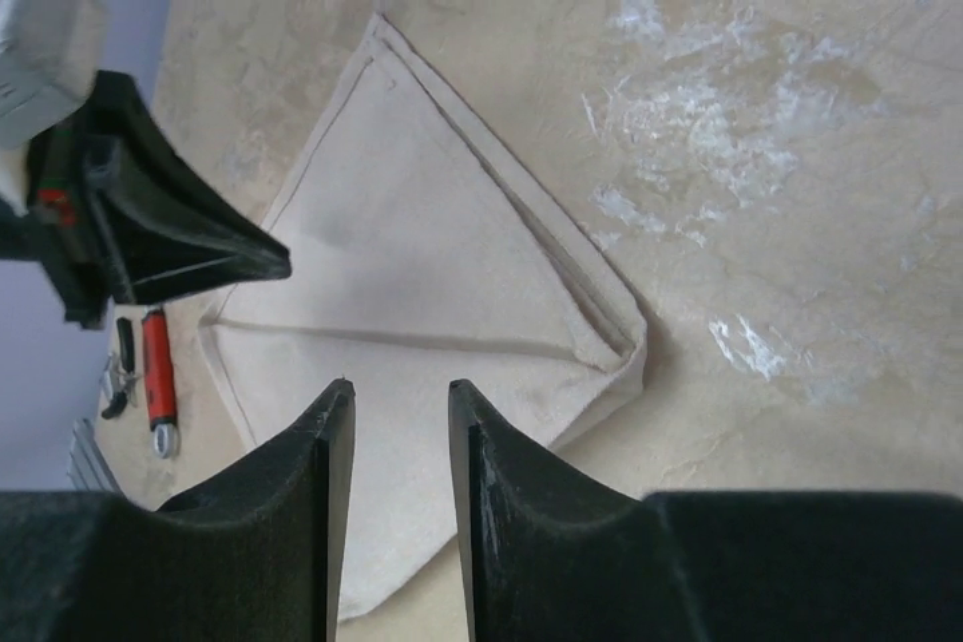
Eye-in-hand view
Is the cloth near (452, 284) right of the gripper or left of it? Reply in plain English.
Answer: Relative to the gripper, the cloth is on the right.
In image terms, is the red handle left of the end effector? True or false?
Answer: true
What distance along the pointing axis separates the jaws from the red handle? Reply in plain English.
Answer: In the gripper's forward direction, the gap from the tips to the red handle measures 233 millimeters.
